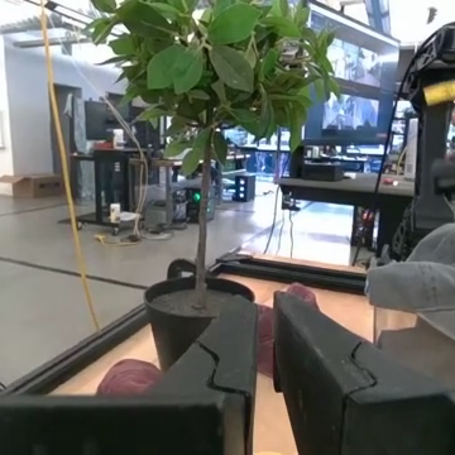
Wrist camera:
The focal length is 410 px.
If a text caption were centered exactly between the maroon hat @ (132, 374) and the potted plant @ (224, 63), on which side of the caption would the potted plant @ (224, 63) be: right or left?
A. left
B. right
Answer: B.
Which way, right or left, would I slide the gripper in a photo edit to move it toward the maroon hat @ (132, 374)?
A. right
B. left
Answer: B.
